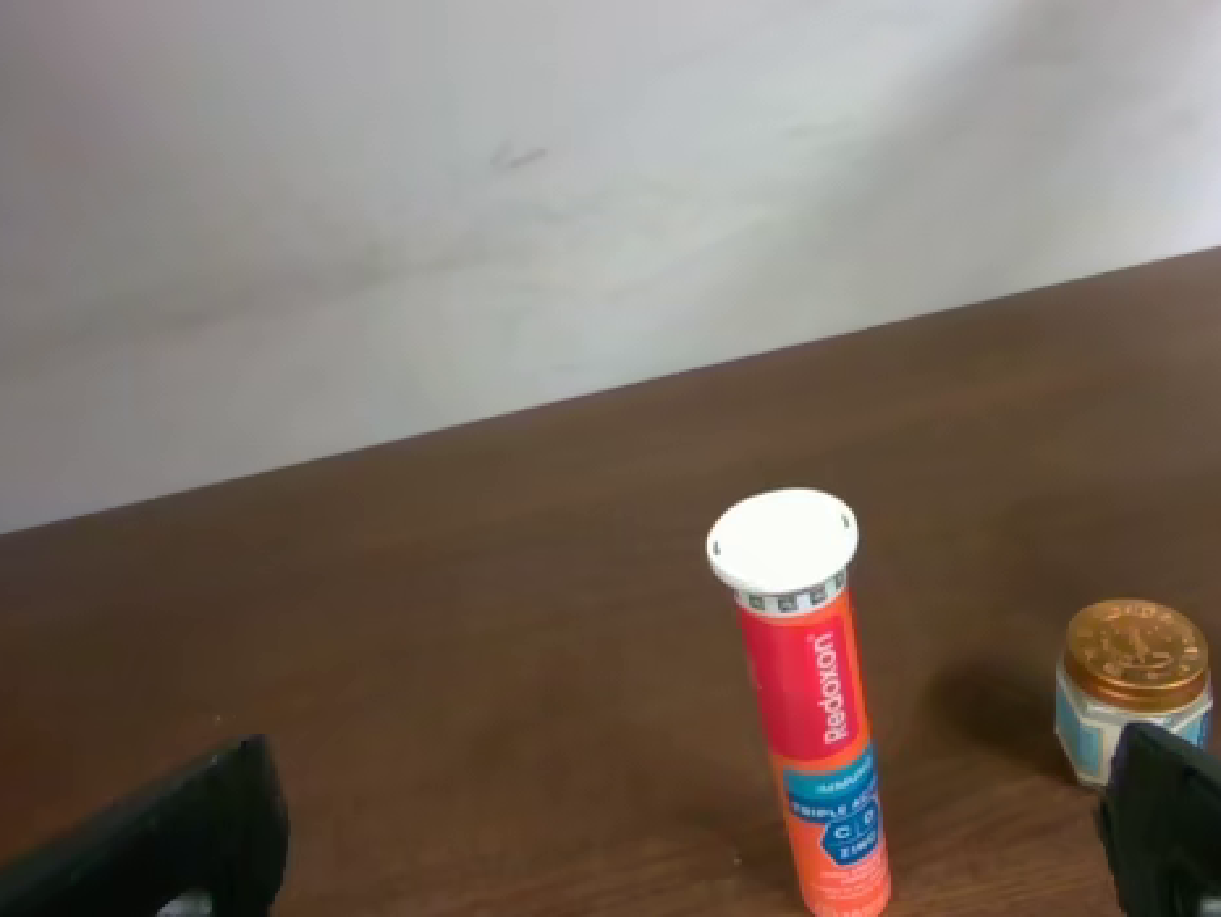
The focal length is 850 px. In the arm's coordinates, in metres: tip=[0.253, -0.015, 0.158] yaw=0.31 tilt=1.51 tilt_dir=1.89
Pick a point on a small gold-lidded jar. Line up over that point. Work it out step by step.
Small gold-lidded jar: at (1130, 687)
Going straight down, the gripper lands: below the picture
Gap right in the picture ~ 0.100 m
Gap up in the picture ~ 0.111 m
Picture right, in the arm's axes = (cos(yaw), sin(yaw)) = (cos(0.31), sin(0.31)) = (0.952, 0.305)
Picture up, in the arm's axes = (-sin(yaw), cos(yaw)) = (-0.305, 0.952)
Move = gap right * picture right + gap up * picture up = 0.100 * (0.952, 0.305) + 0.111 * (-0.305, 0.952) = (0.061, 0.136) m
Target = tip + move = (0.253, -0.015) + (0.061, 0.136) = (0.314, 0.121) m
Distance to move = sqrt(0.061**2 + 0.136**2) = 0.149 m
Lined up already (within 0.02 m)? 0.149 >= 0.02, so no
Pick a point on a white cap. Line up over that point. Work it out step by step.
White cap: at (782, 543)
Going straight down, the gripper lands: below the picture
Gap right in the picture ~ 0.012 m
Gap up in the picture ~ 0.083 m
Picture right, in the arm's axes = (cos(yaw), sin(yaw)) = (cos(0.31), sin(0.31)) = (0.952, 0.305)
Picture up, in the arm's axes = (-sin(yaw), cos(yaw)) = (-0.305, 0.952)
Move = gap right * picture right + gap up * picture up = 0.012 * (0.952, 0.305) + 0.083 * (-0.305, 0.952) = (-0.014, 0.083) m
Target = tip + move = (0.253, -0.015) + (-0.014, 0.083) = (0.239, 0.068) m
Distance to move = sqrt((-0.014)**2 + 0.083**2) = 0.084 m
Lined up already (within 0.02 m)? 0.084 >= 0.02, so no
